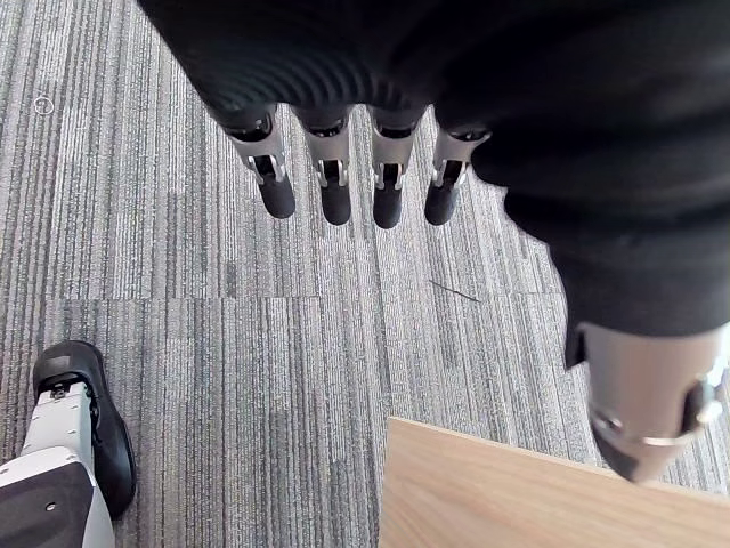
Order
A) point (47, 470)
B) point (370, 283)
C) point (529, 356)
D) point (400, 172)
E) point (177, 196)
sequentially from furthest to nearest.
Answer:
1. point (529, 356)
2. point (370, 283)
3. point (177, 196)
4. point (47, 470)
5. point (400, 172)

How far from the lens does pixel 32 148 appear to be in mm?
412

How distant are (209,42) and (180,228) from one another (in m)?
0.463

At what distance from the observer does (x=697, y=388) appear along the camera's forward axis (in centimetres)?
4.5

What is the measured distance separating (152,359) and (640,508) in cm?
46.7

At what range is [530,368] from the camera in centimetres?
65.5

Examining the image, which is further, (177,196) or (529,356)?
(529,356)

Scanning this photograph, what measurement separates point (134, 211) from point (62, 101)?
167mm

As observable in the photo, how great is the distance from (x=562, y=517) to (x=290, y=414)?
340 millimetres

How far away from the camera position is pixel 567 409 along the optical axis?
0.674 m

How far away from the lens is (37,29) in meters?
0.436

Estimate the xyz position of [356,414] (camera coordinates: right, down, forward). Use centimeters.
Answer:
(-2.7, 18.8, 49.5)

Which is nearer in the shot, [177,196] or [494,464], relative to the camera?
[494,464]

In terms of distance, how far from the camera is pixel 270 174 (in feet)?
0.452

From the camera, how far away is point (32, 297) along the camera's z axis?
0.384 meters

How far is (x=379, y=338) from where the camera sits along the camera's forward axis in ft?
1.755

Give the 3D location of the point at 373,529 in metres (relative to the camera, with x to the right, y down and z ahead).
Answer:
(-0.003, 0.333, 0.470)

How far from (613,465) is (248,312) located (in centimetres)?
45.8

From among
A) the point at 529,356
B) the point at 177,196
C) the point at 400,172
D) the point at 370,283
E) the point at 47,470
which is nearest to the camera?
the point at 400,172

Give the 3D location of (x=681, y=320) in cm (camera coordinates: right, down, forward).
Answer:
(3.7, 0.4, 4.2)

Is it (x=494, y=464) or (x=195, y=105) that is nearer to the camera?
(x=494, y=464)

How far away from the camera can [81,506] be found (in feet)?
0.675

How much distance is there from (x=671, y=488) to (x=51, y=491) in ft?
1.144
